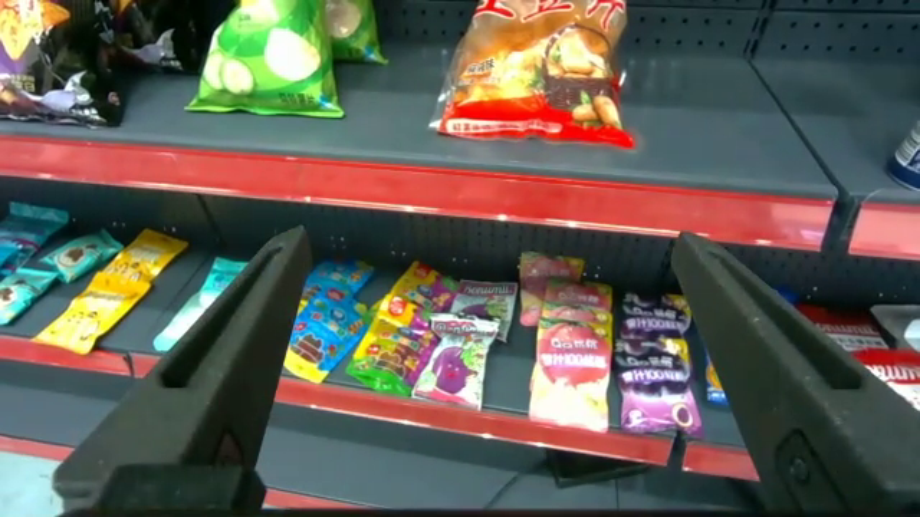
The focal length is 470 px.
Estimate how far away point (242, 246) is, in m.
0.94
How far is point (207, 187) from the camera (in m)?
0.44
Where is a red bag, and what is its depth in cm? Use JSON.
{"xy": [532, 86], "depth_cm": 41.1}
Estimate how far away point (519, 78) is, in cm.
41.3
